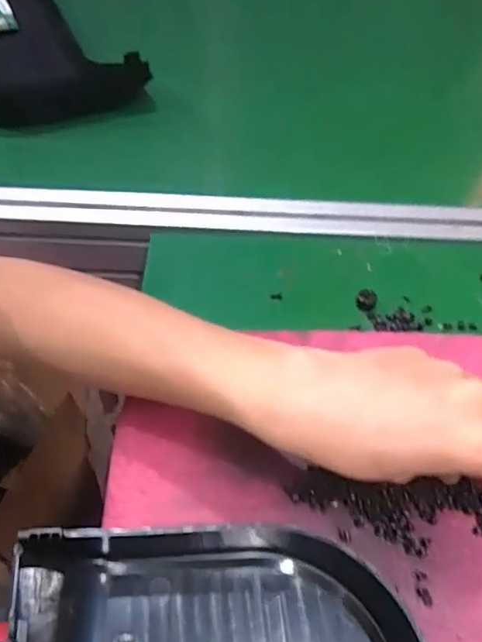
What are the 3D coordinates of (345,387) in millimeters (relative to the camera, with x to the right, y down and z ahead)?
(49, 32, 281)

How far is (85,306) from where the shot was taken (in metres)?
0.332

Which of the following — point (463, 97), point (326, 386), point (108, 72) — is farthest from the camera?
point (463, 97)

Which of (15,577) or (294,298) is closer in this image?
(15,577)

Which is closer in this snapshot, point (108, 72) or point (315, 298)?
point (315, 298)

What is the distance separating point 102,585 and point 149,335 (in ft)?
0.433

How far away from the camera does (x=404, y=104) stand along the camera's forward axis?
1258 mm

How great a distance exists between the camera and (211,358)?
0.296 metres

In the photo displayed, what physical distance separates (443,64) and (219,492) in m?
1.078

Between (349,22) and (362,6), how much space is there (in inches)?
1.45

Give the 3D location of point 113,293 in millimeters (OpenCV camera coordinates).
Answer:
(-74, -15, 339)

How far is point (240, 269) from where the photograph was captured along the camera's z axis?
0.466 metres

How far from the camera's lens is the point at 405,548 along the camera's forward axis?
12.95 inches

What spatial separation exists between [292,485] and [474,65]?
1055 mm

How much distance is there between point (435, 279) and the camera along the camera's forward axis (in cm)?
46.0

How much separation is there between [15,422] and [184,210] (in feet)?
2.284

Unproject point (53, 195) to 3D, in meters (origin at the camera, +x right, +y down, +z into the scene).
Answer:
(-0.166, -0.110, 0.514)

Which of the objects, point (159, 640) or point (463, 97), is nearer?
point (159, 640)

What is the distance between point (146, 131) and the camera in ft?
1.918

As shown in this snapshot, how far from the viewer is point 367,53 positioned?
1163mm

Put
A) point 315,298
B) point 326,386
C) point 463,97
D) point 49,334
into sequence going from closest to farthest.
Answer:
point 326,386 < point 49,334 < point 315,298 < point 463,97

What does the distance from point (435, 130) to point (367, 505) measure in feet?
3.701

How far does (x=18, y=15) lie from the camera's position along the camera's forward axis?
72.1 cm
